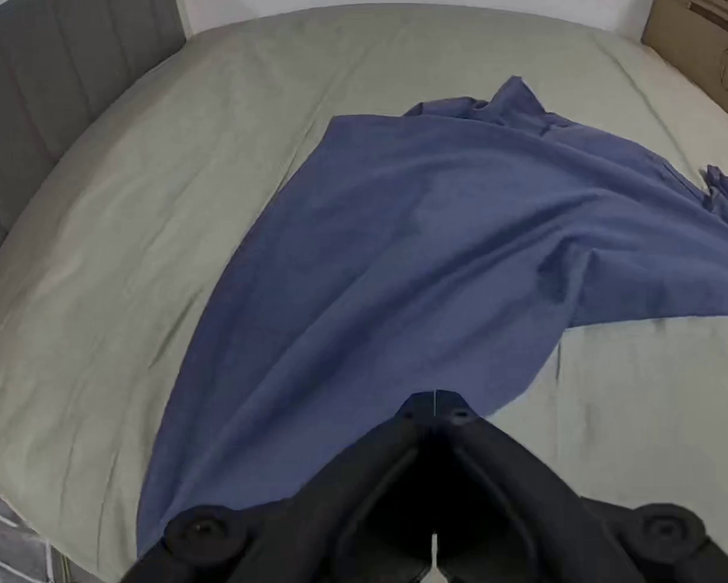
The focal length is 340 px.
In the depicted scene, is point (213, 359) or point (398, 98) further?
point (398, 98)

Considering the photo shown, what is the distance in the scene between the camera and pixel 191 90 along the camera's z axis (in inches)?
18.66

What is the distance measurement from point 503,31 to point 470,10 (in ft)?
0.706

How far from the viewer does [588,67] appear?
0.435m

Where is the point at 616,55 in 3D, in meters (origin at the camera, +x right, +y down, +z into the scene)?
(0.567, -0.553, 0.492)

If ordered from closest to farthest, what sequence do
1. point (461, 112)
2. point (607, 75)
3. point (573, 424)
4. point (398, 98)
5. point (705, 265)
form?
point (573, 424) < point (705, 265) < point (461, 112) < point (398, 98) < point (607, 75)

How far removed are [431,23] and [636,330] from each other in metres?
0.734

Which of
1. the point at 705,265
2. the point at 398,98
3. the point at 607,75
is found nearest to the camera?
the point at 705,265

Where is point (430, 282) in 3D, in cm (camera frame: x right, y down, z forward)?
(4.5, -0.6, 22.4)

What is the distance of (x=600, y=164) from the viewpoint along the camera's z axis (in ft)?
0.849

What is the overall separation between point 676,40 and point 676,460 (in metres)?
1.148

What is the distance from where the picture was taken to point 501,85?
38.4 cm

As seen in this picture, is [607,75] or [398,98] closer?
[398,98]

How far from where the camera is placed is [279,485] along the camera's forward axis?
16.8 centimetres

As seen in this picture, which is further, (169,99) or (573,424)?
(169,99)

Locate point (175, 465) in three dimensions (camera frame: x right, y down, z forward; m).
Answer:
(-0.123, 0.109, 0.178)

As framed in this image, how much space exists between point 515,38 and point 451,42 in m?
0.166

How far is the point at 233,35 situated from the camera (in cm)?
66.5

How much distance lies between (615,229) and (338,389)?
0.256 metres

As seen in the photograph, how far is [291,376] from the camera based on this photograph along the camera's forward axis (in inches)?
7.90

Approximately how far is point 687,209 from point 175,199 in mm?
535

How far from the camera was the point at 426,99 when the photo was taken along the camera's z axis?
369 mm

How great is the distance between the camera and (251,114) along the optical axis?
1.270 ft
